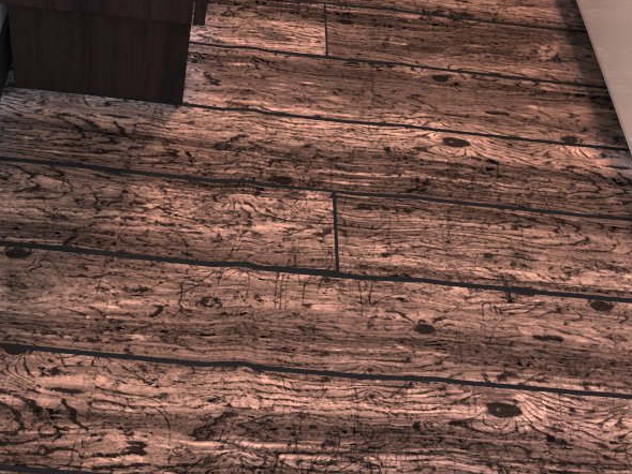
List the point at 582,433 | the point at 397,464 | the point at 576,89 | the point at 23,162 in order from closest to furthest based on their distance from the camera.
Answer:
the point at 397,464 → the point at 582,433 → the point at 23,162 → the point at 576,89

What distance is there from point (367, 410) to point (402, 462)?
10cm

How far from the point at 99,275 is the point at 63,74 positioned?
46 centimetres

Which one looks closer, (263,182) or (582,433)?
(582,433)

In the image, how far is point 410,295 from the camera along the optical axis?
1615mm

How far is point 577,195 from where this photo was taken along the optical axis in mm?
1858

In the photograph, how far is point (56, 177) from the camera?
1654 mm

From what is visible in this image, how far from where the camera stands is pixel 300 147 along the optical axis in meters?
1.82

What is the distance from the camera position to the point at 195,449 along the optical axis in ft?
4.45

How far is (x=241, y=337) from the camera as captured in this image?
1.50 metres

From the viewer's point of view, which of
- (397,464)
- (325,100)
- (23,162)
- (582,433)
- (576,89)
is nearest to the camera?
(397,464)

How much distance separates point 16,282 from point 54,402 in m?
0.23

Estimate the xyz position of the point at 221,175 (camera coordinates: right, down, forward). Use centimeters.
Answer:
(-17, -11, 173)

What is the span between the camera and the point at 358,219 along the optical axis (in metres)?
1.71

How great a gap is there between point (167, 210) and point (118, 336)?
0.92 feet

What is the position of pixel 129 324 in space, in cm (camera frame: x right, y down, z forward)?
(-29, 14, 147)

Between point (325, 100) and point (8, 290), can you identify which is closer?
point (8, 290)

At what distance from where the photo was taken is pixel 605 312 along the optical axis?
167cm

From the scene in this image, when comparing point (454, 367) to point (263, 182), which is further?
point (263, 182)

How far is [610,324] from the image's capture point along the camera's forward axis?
1.65 m

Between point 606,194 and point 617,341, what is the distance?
36 cm

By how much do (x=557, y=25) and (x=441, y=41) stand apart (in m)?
0.31

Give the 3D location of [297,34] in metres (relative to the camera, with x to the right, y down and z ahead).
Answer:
(-0.04, -0.44, 2.06)
